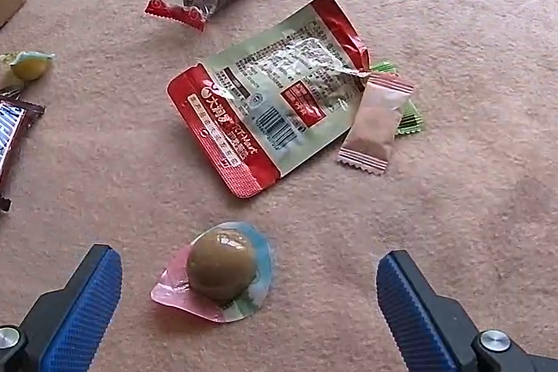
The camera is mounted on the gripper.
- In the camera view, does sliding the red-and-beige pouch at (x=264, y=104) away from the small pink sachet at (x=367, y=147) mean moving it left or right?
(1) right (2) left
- 2
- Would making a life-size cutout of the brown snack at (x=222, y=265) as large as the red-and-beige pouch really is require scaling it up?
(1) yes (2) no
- 1
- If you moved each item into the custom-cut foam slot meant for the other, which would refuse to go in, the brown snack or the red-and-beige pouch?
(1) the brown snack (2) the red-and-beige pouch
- 2
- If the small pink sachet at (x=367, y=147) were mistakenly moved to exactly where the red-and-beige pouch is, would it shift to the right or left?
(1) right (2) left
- 2
